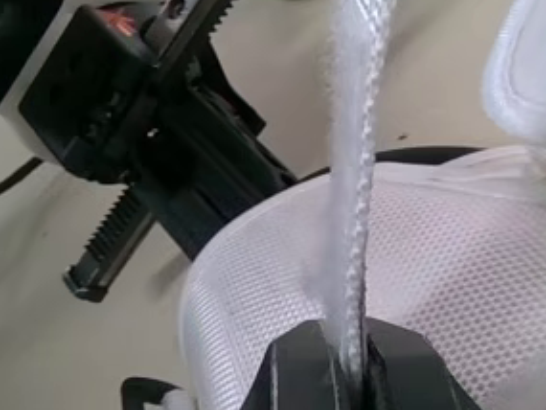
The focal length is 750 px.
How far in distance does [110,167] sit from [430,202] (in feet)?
0.33

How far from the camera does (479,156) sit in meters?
0.14

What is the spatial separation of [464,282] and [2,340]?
246 mm

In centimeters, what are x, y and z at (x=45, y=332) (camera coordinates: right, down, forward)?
(-9.0, 5.1, 29.5)

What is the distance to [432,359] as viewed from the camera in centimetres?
8.2

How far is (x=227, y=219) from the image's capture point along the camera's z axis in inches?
7.70

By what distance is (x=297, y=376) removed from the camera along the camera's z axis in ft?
0.25

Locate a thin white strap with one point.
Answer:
(366, 81)

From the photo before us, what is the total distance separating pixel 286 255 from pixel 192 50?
0.08 m

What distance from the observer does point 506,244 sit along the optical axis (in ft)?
0.39

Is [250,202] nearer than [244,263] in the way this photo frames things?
No

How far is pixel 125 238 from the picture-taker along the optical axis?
0.23m

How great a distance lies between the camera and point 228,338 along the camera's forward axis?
0.14 meters

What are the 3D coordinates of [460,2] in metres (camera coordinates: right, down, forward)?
(0.064, -0.068, 0.262)

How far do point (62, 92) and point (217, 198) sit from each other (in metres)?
0.05

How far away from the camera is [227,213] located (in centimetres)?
19.6

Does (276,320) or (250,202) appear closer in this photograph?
(276,320)
